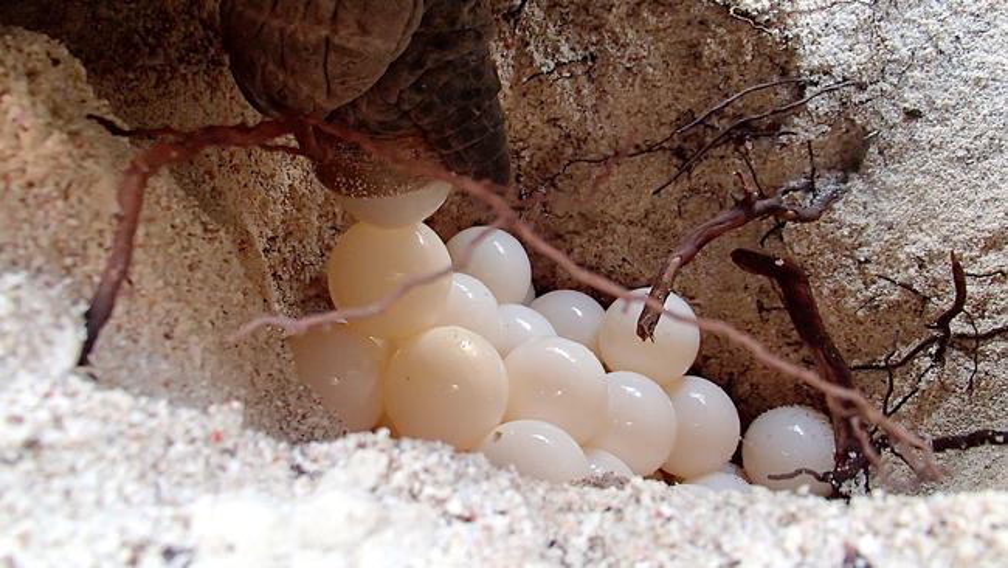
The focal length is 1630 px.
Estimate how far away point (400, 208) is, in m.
0.58
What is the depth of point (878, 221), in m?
0.69
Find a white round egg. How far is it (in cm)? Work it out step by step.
Pixel: (445, 387)
Endpoints: (385, 384), (506, 390)
Apparent size = √((506 - 385)² + (390 - 384)²) = 121 px
Physical size ≈ 4.4 cm
Distance = focal length × physical size / apparent size = 1630 × 4.4 / 121 = 59.3 cm
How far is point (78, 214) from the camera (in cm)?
45.5
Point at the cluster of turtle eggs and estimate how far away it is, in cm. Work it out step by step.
Pixel: (529, 363)
Endpoints: (329, 289), (827, 466)
Apparent size = √((827 - 329)² + (466 - 289)²) = 529 px
Physical size ≈ 20.2 cm
Distance = focal length × physical size / apparent size = 1630 × 20.2 / 529 = 62.2 cm
